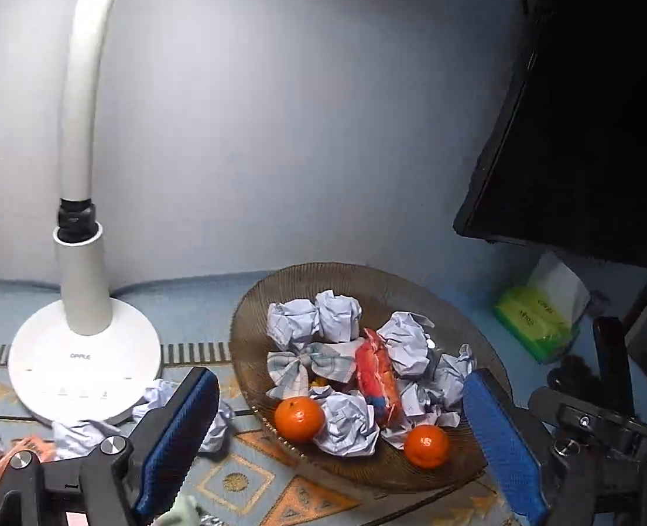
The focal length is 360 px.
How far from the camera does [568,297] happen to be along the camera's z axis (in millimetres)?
479

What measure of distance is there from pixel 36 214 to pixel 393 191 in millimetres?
412

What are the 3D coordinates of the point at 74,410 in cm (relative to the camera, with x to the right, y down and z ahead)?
(-20.1, 11.5, 21.9)

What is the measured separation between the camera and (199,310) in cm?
38.2

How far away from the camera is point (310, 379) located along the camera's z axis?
1.015 feet

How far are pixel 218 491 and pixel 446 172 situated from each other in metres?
0.44

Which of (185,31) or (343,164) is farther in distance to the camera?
(343,164)

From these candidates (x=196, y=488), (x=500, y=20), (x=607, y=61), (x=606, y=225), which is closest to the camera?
(x=196, y=488)

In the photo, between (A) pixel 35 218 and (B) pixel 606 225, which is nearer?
(A) pixel 35 218

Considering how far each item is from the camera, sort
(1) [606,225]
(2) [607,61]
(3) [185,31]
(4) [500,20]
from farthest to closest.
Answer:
(1) [606,225] > (4) [500,20] > (2) [607,61] > (3) [185,31]

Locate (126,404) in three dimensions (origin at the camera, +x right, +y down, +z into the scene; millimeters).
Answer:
(-161, 113, 245)

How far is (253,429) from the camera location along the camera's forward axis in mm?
283

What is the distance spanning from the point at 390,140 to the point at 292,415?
30.5cm

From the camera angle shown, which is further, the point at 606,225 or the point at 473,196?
the point at 606,225

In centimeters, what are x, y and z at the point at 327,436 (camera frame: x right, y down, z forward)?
(0.2, 13.7, 26.1)

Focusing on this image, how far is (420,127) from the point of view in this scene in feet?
1.29

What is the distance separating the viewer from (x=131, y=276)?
0.36 metres

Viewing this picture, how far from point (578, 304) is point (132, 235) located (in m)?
0.63

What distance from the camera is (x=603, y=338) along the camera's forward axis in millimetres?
302

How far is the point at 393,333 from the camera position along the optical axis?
0.32 meters

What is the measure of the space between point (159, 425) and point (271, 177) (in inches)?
12.32

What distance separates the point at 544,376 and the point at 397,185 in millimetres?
360

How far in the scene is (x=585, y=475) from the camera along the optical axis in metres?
0.06
